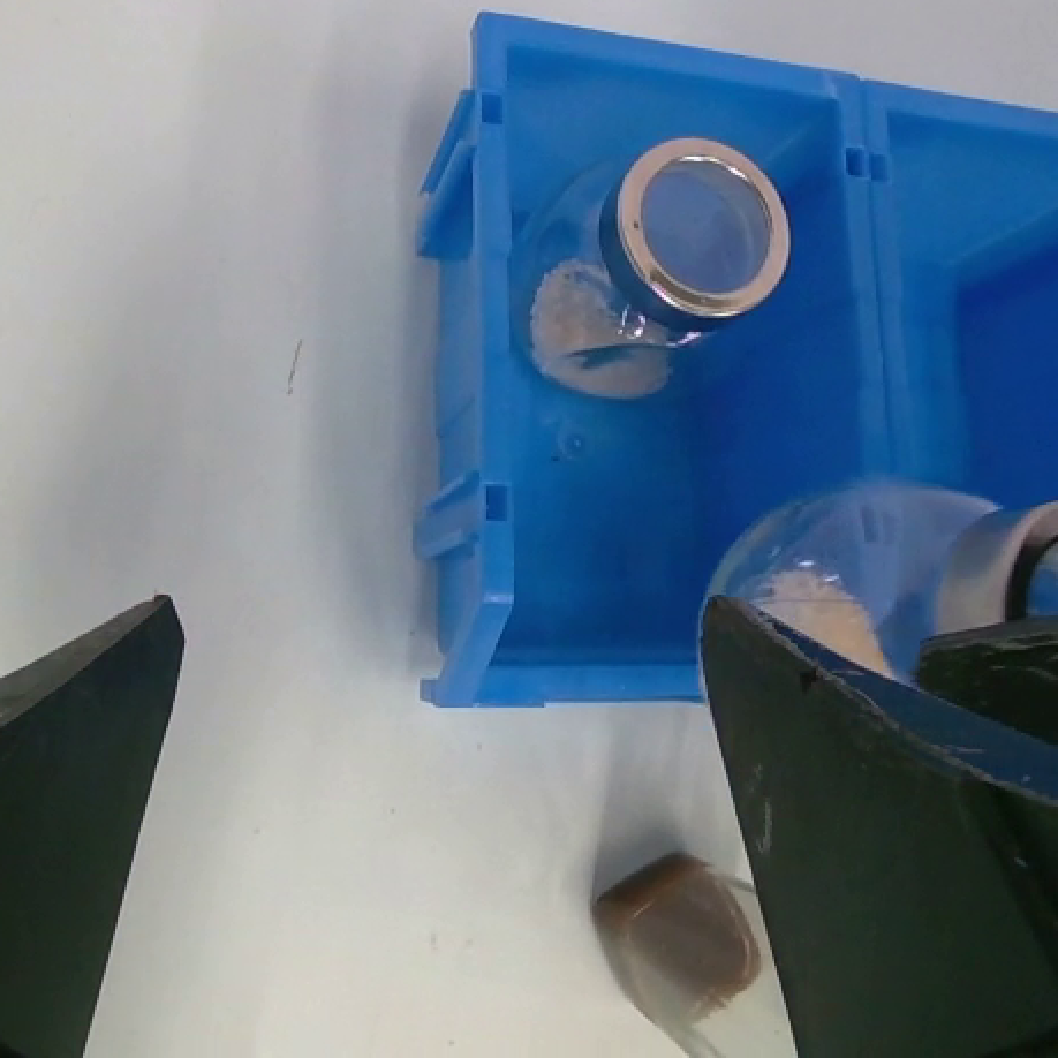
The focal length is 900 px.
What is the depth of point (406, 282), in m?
0.404
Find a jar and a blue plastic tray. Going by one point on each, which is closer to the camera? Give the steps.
Jar: pixel (662, 245), depth: about 31.7 cm
Blue plastic tray: pixel (964, 330), depth: about 46.5 cm
Depths: 31.7 < 46.5
Closer: jar
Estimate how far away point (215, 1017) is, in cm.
34.2
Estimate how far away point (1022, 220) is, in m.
0.422
